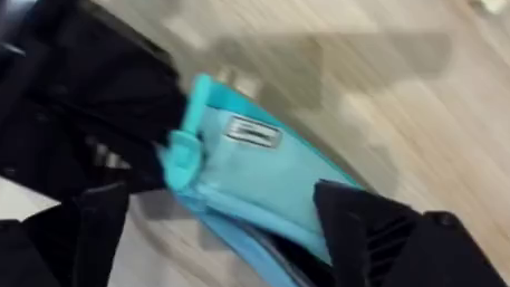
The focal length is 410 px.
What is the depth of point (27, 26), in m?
0.151
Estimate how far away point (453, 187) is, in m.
0.293
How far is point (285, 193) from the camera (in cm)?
21.9
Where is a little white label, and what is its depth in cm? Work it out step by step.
Position in the image: (249, 131)
Endpoints: (228, 126), (279, 138)
Size in the image = √((279 - 228)² + (138 - 126)²) = 52 px
Real size ≈ 3.3 cm
Distance from the camera = focal length × real size / size in the image = 410 × 3.3 / 52 = 26.0 cm
